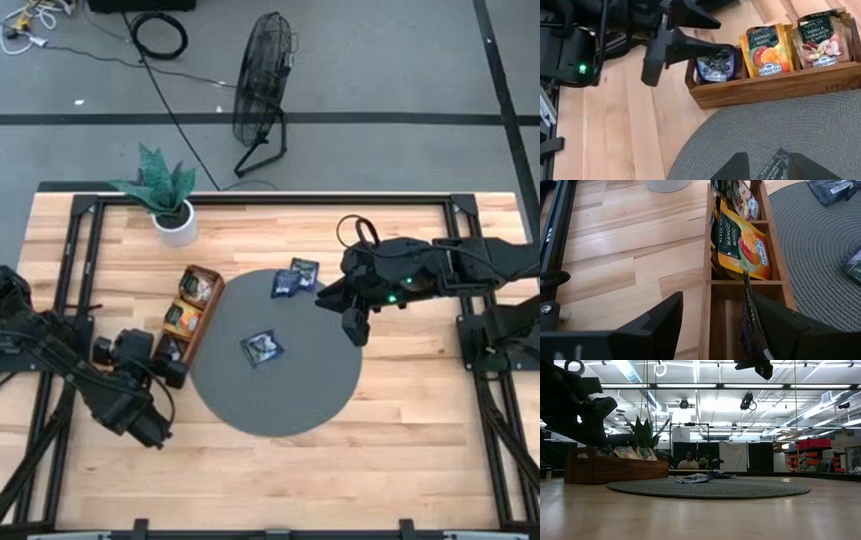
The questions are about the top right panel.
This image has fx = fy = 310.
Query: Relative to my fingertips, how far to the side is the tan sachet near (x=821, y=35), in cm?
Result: right by 9.5
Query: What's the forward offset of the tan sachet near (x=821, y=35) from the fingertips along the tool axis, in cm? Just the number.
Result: 32.2
